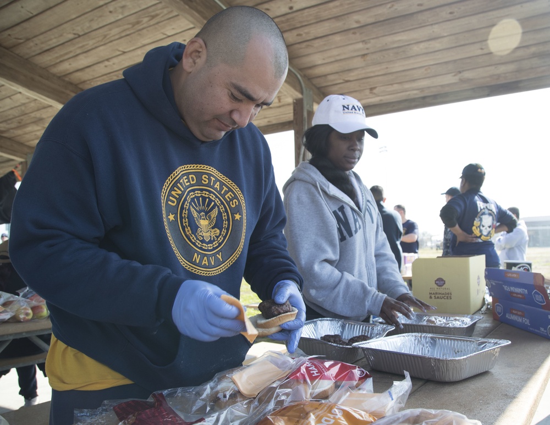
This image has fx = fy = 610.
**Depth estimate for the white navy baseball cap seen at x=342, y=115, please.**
It's 1.97 m away.

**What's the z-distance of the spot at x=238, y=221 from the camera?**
1.35 m, roughly.

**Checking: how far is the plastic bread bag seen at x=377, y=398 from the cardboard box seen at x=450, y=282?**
Estimated: 1.19 m.

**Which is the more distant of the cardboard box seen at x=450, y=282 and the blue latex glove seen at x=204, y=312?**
The cardboard box is the more distant one.

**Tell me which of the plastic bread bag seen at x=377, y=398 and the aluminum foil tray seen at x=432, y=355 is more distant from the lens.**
The aluminum foil tray is more distant.

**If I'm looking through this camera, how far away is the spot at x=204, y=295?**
1.10 m or so.

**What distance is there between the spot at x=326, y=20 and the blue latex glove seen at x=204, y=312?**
It's about 2.24 m.

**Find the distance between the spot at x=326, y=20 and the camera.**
The depth is 3.00 m.

